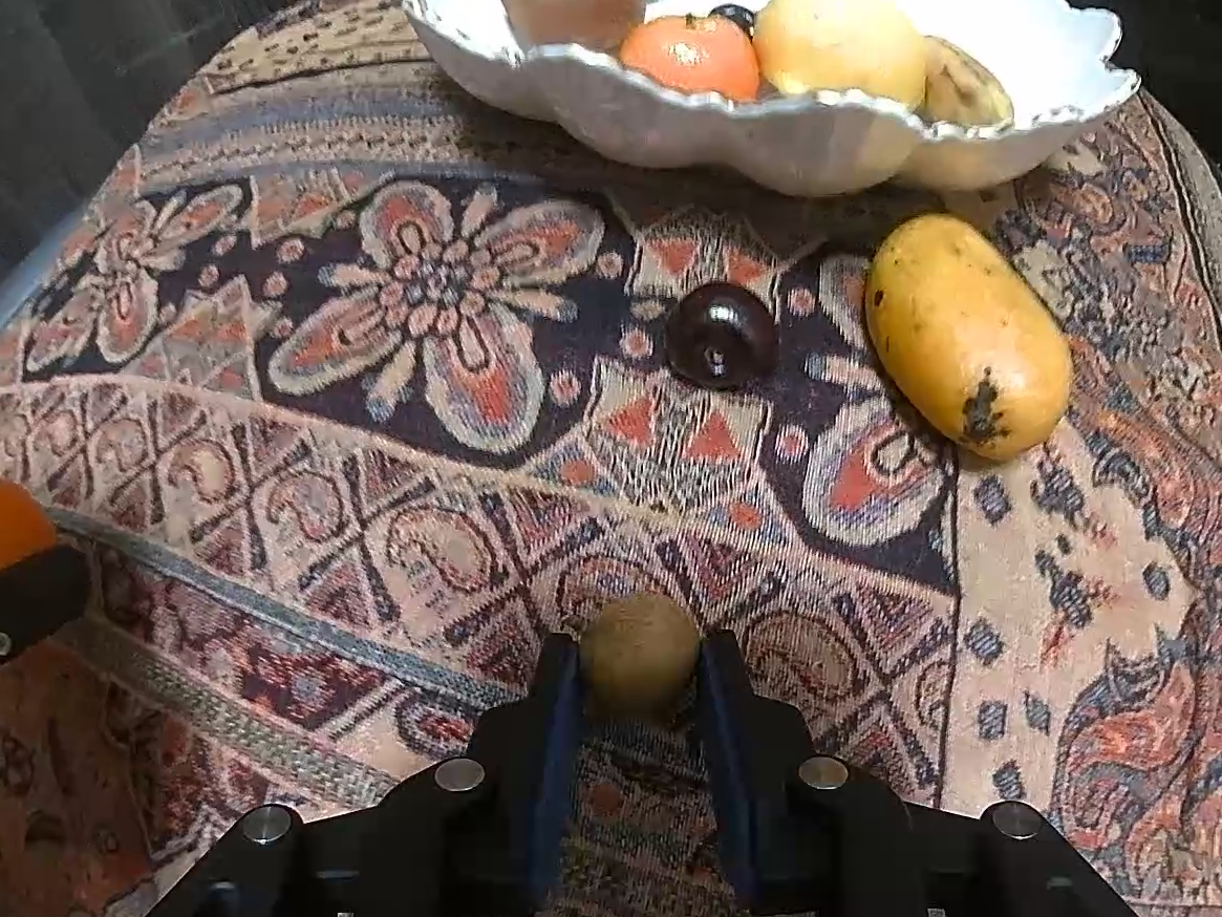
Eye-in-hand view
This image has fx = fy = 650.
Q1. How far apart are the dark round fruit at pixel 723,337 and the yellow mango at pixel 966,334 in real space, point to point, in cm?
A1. About 5.8cm

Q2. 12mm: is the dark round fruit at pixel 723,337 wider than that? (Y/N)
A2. Y

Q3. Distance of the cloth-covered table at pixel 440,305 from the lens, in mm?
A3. About 173mm

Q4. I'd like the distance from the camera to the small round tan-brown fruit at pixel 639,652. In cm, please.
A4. About 10.9cm

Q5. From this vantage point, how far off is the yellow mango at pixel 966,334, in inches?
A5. About 5.2in

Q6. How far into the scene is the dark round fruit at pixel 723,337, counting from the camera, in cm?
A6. About 15.0cm

